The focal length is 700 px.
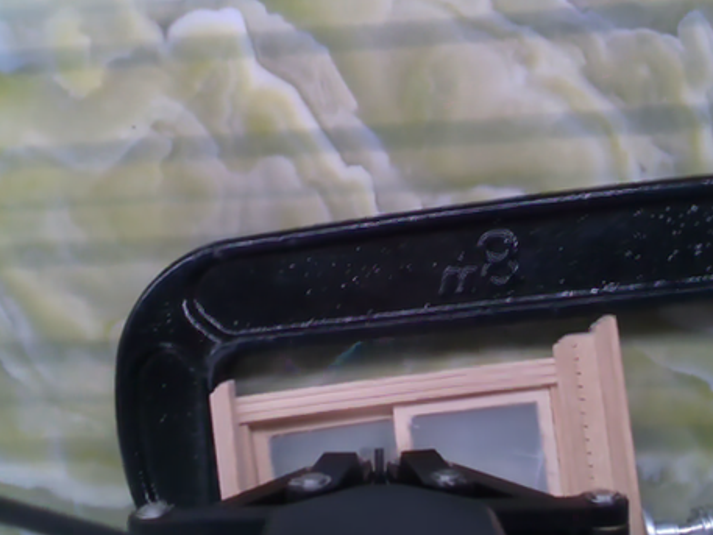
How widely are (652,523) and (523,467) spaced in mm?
47

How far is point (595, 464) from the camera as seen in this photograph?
245 millimetres

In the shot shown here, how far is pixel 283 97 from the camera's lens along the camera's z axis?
28.5 cm

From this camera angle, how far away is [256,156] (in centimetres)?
28.6

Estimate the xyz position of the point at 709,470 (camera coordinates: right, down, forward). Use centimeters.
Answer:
(13.2, 7.6, 25.8)

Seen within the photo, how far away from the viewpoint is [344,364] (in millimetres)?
277

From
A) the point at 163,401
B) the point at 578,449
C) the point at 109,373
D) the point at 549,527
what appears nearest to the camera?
the point at 549,527

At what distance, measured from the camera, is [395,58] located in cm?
27.8

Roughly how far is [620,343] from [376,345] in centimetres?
9.3

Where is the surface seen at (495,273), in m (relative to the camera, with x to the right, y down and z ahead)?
(0.052, 0.002, 0.259)

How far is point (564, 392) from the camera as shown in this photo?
25.2cm

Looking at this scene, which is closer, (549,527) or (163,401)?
(549,527)

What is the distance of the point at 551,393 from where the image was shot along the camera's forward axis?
0.846 feet

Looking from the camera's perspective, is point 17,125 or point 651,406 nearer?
point 651,406

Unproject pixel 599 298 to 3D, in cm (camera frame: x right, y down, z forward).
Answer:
(8.8, 1.1, 25.1)

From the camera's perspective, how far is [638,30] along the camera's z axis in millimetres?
264

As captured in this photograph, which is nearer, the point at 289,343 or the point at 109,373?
the point at 289,343

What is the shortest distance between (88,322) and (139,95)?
9.5 centimetres

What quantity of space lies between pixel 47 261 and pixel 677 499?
26.6cm

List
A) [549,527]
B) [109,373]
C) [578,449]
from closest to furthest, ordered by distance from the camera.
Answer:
[549,527]
[578,449]
[109,373]

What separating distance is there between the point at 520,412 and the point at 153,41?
0.680ft

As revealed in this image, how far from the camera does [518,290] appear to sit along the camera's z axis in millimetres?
257

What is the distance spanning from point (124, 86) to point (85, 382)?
122mm
